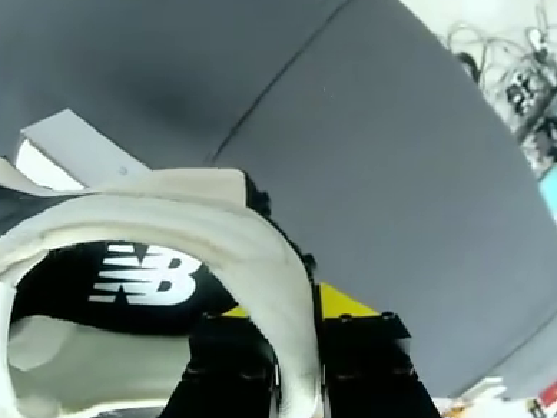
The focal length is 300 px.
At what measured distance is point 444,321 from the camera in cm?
57.5

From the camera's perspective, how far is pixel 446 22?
0.885 metres

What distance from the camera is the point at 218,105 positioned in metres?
0.334

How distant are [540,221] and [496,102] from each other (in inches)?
35.07

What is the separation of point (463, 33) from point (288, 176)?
43.83 inches

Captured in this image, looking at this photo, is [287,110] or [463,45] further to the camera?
[463,45]

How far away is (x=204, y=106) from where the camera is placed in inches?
13.17

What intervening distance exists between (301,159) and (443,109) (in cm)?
20.2

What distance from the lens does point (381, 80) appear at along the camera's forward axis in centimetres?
32.3

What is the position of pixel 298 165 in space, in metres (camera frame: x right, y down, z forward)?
(0.025, -0.054, 0.375)

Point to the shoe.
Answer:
(132,252)

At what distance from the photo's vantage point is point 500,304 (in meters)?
0.577

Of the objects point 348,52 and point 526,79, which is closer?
point 348,52

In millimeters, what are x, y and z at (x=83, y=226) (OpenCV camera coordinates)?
(-58, 7, 77)

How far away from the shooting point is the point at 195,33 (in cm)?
29.1

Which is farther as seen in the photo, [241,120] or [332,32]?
[241,120]

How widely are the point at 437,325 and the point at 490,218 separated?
28.6 centimetres

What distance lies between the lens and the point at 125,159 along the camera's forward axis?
34.5 cm
